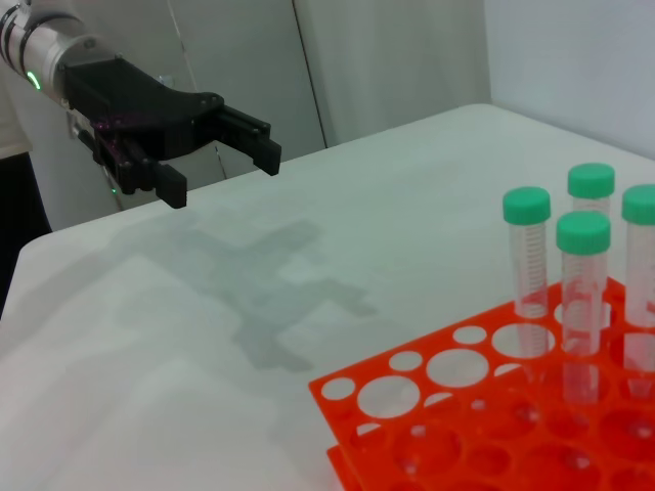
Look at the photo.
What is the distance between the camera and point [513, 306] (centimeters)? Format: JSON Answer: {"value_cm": 33.2}
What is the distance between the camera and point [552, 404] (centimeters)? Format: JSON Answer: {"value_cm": 28.3}
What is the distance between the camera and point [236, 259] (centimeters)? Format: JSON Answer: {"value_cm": 58.4}
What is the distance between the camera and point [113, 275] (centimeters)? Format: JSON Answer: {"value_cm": 59.8}
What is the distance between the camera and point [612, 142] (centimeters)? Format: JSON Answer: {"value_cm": 65.5}
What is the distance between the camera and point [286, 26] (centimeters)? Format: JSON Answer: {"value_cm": 166.6}
